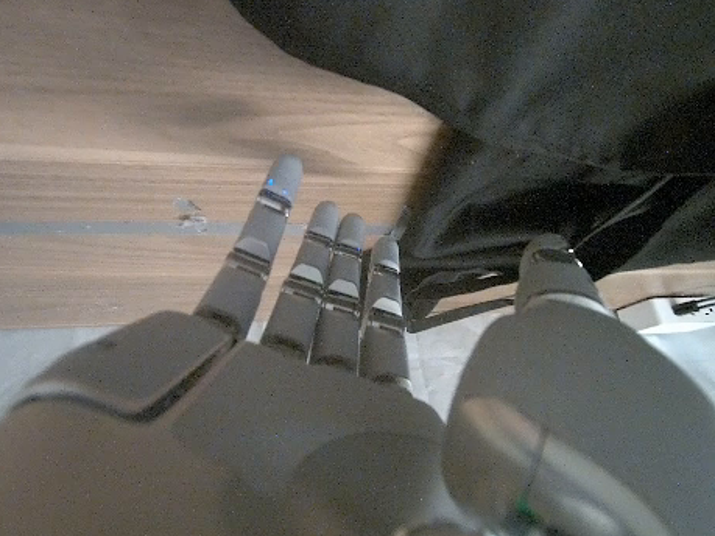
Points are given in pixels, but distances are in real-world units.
A straight line from point (359, 151) to point (94, 120) would be 138 mm long.
The distance between the lens and point (366, 106) is 185 mm.
Of point (359, 151) and point (714, 376), the camera is farther from point (714, 376).
